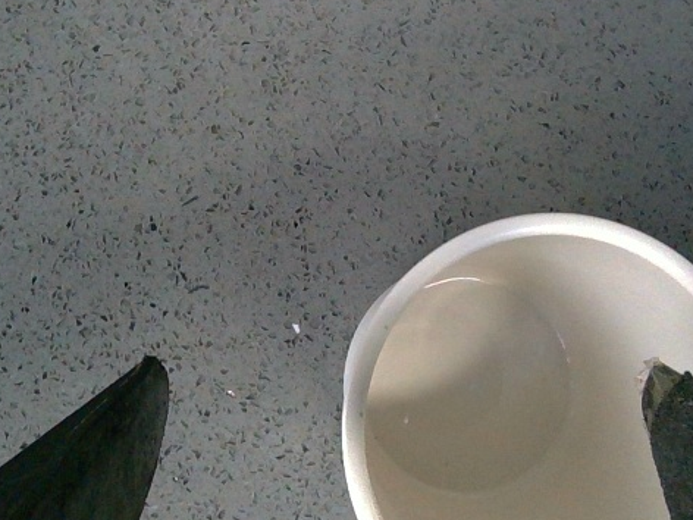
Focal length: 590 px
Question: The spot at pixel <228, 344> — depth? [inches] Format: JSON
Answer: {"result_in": 7.8}

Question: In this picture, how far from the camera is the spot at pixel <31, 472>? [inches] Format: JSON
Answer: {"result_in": 2.8}

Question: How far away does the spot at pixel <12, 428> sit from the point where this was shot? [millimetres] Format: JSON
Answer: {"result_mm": 192}

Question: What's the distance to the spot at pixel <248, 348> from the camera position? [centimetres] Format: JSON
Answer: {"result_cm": 20.0}

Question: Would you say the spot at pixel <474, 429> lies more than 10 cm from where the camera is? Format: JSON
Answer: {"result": true}

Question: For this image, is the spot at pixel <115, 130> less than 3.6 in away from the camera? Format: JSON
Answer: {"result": false}

